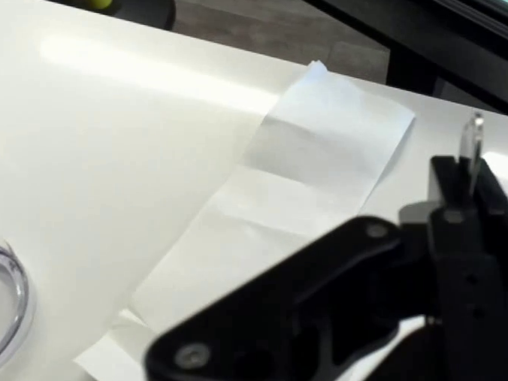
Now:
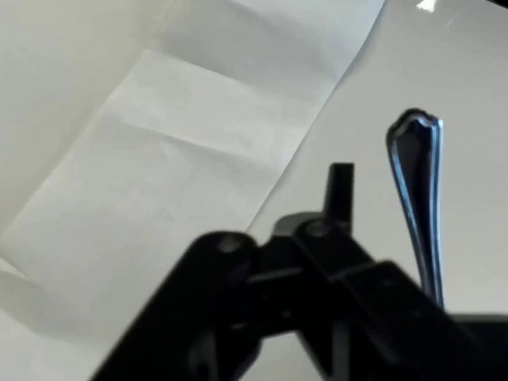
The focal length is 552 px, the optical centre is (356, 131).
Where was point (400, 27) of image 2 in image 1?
[425, 137]
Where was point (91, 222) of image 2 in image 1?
[193, 286]
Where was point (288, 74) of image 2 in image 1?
[339, 175]
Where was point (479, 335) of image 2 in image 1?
on the gripper
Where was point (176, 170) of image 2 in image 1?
[255, 247]
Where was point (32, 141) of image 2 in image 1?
[159, 230]
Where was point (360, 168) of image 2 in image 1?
hidden
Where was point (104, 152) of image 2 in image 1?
[205, 236]
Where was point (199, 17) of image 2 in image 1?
[274, 139]
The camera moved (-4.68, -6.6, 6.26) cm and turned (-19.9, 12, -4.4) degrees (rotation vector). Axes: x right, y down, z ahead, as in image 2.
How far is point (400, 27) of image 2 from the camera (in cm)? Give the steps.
Same point in image 1: (425, 137)
Lens distortion: small
Corrected for the turn = (425, 137) rotated by (19.9, -12, 4.4) degrees = (316, -61)
Parallax in y = -61 - 27 = -88 px
Pixels from centre = -61 - 131 = -192 px
Depth = (focal length × move down - pixels from centre × move ahead) / parallax = (552 × (-6.6) - (-192) × 6.26) / (-88) = (-3643.2 - (-1201.92)) / (-88) = -2441.28 / (-88) = 27.7 cm
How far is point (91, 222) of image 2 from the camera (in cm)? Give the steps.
Same point in image 1: (193, 286)
Lens distortion: small
Corrected for the turn = (193, 286) rotated by (19.9, -12, 4.4) degrees = (59, 76)
Parallax in y = 76 - 222 = -146 px
Pixels from centre = 76 - 131 = -55 px
Depth = (focal length × move down - pixels from centre × move ahead) / parallax = (552 × (-6.6) - (-55) × 6.26) / (-146) = (-3643.2 - (-344.3)) / (-146) = -3298.9 / (-146) = 22.6 cm
